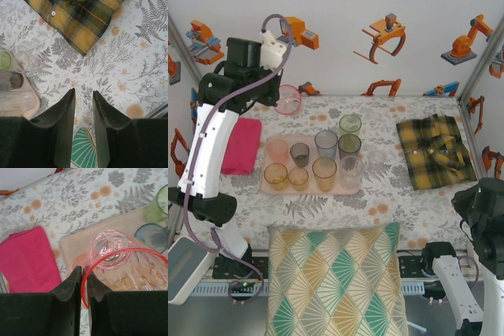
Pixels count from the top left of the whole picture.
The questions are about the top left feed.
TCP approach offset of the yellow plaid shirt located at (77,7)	32.0 cm
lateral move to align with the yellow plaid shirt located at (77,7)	Left 2.3 cm
